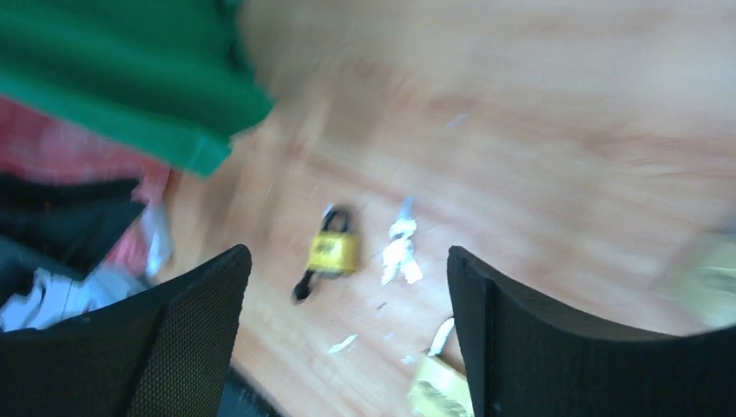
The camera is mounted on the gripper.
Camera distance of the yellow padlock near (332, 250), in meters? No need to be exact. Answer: Its depth is about 0.38 meters.
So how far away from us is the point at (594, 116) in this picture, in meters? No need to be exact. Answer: That's 0.28 meters.
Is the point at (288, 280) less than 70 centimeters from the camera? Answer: yes
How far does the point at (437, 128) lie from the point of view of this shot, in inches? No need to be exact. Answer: It's 14 inches away.
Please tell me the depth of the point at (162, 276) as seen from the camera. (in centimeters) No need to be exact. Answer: About 54 centimeters from the camera.
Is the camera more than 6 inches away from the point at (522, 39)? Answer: yes
